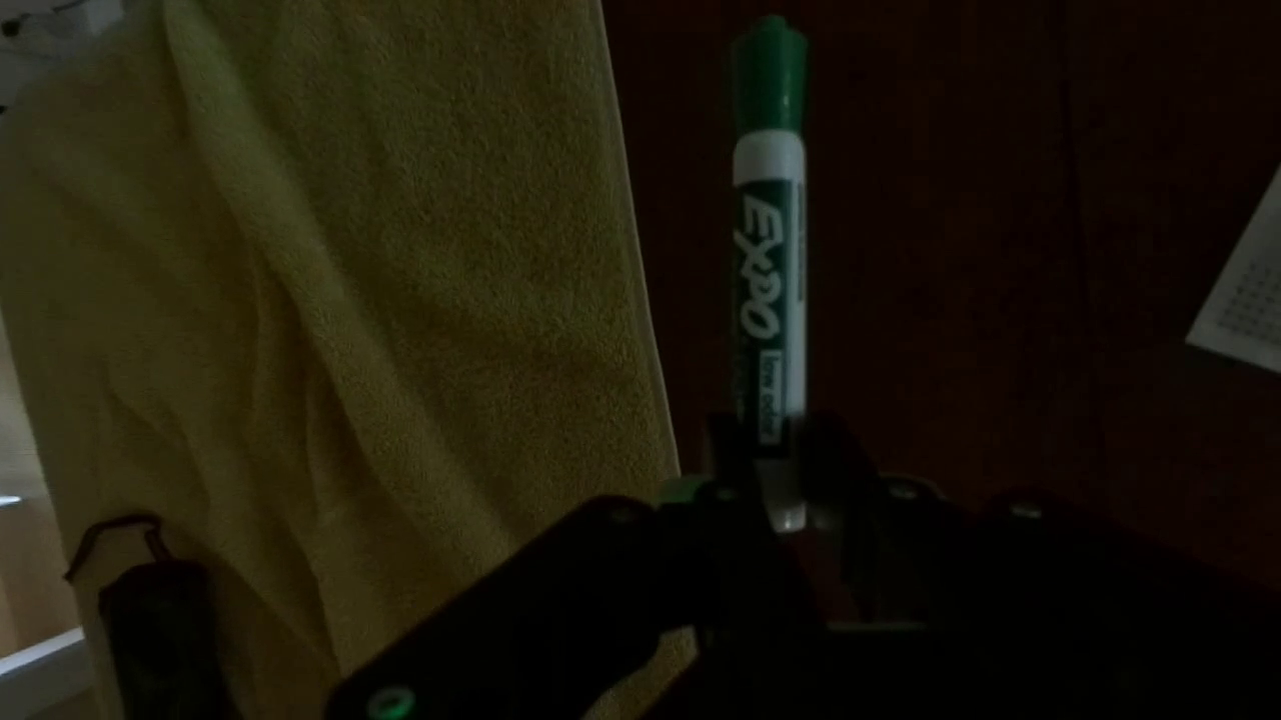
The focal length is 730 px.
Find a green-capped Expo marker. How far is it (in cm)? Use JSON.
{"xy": [767, 51], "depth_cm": 15.9}
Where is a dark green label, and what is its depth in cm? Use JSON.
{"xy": [763, 198], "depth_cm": 16.0}
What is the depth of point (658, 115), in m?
0.32
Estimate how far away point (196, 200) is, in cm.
45.6
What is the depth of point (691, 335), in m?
0.33
